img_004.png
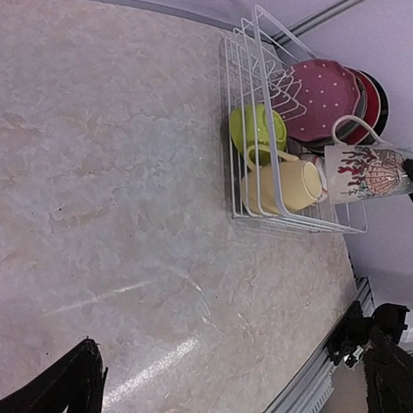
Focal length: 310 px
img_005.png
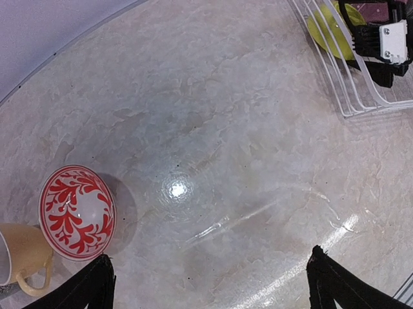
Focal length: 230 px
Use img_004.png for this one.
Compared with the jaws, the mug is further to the right in the image.
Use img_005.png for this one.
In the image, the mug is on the left.
